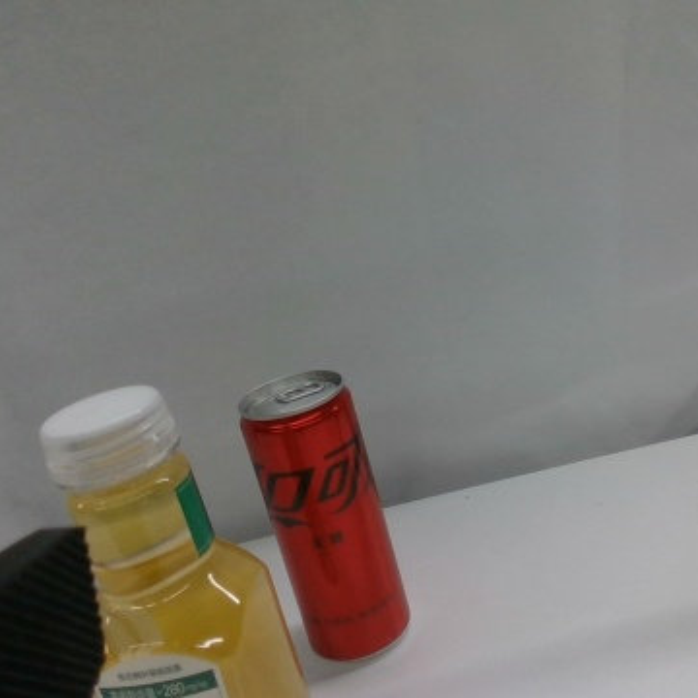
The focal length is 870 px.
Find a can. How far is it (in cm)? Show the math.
Pixel: (326, 512)
Opposite edges: (285, 377), (369, 655)
Size in pixels = √((369 - 285)² + (655 - 377)²) = 290 px
True size ≈ 15.3 cm
Depth = focal length × true size / size in pixels = 870 × 15.3 / 290 = 45.9 cm
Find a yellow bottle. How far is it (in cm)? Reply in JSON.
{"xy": [175, 584], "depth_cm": 29.0}
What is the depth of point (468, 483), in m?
0.656
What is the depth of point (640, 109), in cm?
59.4
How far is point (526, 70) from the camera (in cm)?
57.0
